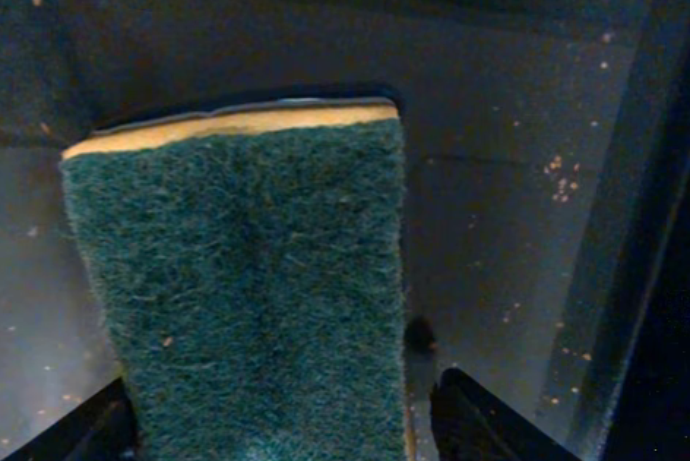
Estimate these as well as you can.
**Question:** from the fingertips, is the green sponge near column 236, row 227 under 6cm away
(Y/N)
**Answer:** Y

